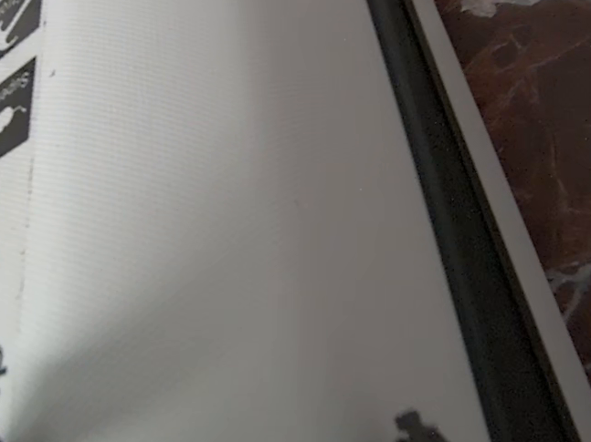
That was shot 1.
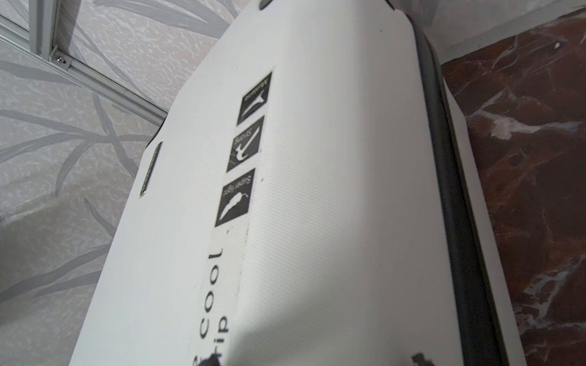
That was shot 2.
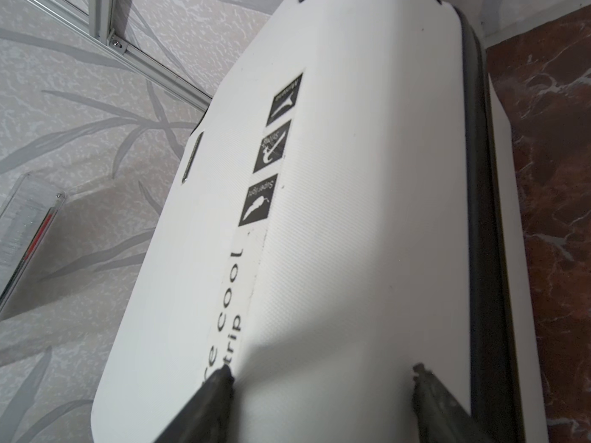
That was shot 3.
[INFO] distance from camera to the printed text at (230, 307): 118 millimeters
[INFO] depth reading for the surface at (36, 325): 608 millimeters
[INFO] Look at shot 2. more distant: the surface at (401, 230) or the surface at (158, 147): The surface at (158, 147)
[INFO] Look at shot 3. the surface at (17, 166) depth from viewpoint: 590 millimeters
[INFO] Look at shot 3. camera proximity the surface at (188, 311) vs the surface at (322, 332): The surface at (322, 332)
